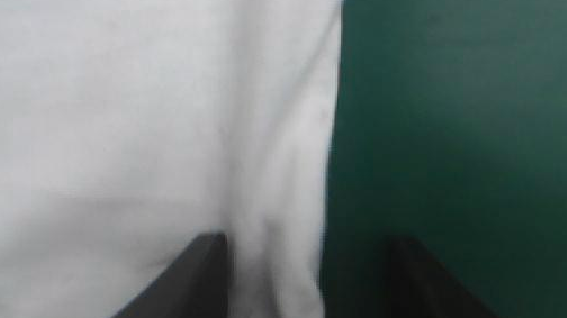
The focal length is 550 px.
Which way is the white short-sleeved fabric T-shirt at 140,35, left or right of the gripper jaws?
left
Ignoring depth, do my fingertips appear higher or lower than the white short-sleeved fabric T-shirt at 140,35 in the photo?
lower
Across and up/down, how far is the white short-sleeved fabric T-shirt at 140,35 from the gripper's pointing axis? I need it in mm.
left: 34 millimeters / up: 51 millimeters
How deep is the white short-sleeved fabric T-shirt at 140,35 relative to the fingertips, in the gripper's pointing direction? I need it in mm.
9 millimeters
